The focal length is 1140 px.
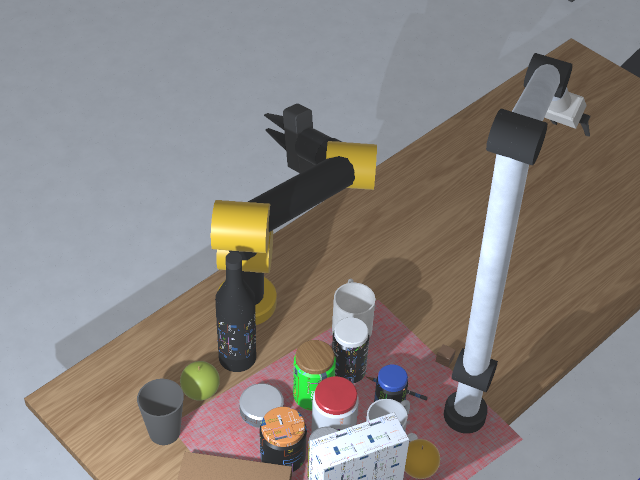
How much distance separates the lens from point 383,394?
2.152 metres

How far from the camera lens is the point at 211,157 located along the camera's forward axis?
365.4 cm

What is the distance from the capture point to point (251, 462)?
209.0 centimetres

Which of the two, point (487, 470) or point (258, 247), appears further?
point (487, 470)

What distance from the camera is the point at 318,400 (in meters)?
2.066

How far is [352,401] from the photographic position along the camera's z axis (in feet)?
6.782

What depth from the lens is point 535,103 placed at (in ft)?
5.564

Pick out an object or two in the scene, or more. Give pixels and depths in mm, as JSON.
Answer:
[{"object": "mug", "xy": [354, 303], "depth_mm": 2354}, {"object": "cup", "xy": [160, 404], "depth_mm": 2161}]

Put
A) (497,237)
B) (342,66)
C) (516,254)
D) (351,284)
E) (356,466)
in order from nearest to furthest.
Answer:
(497,237) → (356,466) → (351,284) → (516,254) → (342,66)

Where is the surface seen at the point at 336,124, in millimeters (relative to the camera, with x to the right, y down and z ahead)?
(55, -384, 3779)

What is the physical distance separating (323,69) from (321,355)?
2002mm

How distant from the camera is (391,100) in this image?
3.870 meters

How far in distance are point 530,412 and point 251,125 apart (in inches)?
53.75

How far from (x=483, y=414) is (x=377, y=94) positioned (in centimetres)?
190.4

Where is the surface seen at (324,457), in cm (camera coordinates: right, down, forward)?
(0.8, 36.3, 189.9)

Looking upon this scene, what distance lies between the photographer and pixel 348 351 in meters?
2.178

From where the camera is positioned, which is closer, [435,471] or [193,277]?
[435,471]

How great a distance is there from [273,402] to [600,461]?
113.1 centimetres
